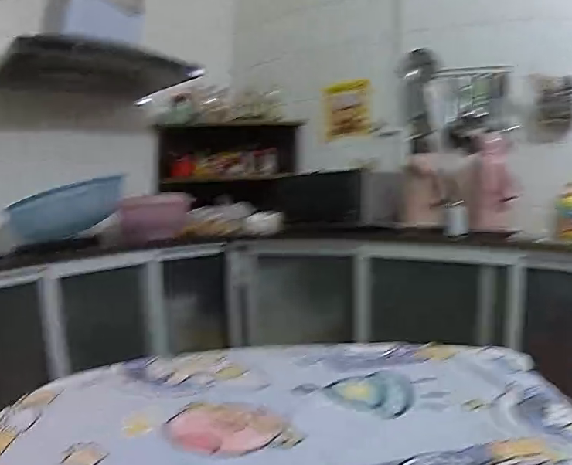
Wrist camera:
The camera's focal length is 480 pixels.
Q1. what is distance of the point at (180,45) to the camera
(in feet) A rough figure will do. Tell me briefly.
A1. The point at (180,45) sits 9 feet from the camera.

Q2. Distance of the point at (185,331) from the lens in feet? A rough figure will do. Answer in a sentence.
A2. The distance from the camera to the point at (185,331) is 7 feet.

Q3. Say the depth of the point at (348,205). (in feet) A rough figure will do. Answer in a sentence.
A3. By my estimate, the point at (348,205) is 7 feet from the camera.

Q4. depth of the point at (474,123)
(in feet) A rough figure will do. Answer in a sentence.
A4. Seen from the camera, the point at (474,123) lies at a depth of 7 feet.

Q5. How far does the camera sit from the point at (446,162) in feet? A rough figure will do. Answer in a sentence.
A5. Seen from the camera, the point at (446,162) lies at a depth of 7 feet.

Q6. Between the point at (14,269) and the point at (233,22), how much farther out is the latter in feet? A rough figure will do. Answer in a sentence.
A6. The extra depth of the point at (233,22) over the point at (14,269) is 5 feet.

